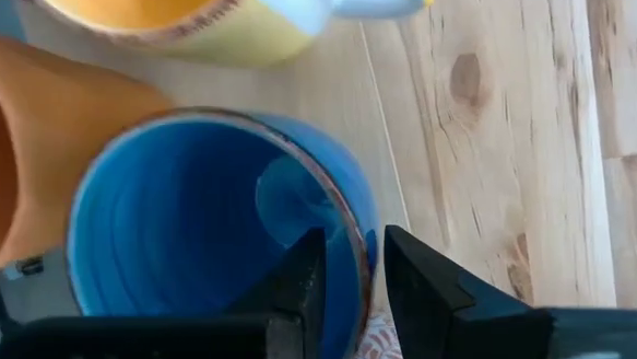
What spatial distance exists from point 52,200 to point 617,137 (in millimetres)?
270

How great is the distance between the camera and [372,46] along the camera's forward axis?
216 millimetres

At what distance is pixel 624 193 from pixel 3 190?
0.318m

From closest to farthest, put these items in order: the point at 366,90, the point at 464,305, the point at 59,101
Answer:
the point at 464,305
the point at 59,101
the point at 366,90

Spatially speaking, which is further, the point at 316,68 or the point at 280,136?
the point at 316,68

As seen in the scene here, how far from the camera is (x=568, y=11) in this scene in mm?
190

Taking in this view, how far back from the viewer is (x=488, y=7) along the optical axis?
0.198 meters

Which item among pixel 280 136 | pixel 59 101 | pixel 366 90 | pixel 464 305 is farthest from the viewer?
pixel 366 90

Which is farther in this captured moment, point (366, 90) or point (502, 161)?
point (502, 161)

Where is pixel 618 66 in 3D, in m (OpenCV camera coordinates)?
(0.163, -0.061, 0.188)

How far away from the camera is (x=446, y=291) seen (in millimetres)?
66

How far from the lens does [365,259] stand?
0.082 meters

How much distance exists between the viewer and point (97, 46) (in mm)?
206

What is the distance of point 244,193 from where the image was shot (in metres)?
0.157

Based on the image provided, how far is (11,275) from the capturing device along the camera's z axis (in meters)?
1.375

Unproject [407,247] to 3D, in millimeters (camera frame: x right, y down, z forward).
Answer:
(22, 17, 87)

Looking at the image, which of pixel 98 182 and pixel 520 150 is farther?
pixel 520 150

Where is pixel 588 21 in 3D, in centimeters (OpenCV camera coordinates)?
(14.6, -8.5, 18.8)

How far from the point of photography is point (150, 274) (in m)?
0.113

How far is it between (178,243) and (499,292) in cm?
10.3

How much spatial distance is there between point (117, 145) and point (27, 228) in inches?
2.31

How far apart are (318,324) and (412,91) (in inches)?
6.69

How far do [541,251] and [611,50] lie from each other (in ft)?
0.386
